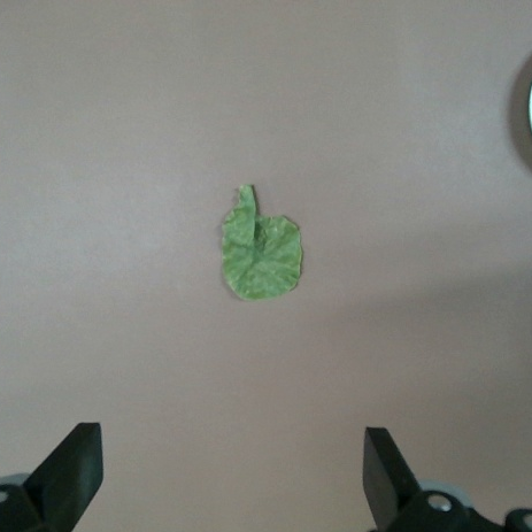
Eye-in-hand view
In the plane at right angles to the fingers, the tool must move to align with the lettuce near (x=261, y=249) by 0.3 in to the right and 2.6 in up.
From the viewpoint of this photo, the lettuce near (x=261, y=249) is 22.5 in away.
